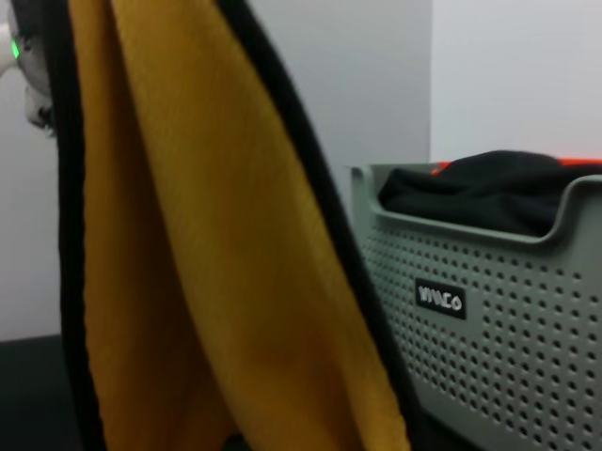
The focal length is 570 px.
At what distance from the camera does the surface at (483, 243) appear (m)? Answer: Roughly 0.362 meters.
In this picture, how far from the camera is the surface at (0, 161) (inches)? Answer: Maybe 22.1 inches.
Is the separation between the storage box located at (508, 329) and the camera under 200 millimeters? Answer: No.
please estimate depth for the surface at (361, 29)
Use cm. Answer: About 70.2 centimeters.
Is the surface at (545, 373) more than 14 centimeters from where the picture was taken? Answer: Yes.
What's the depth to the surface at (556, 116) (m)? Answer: I'd estimate 0.586 meters.
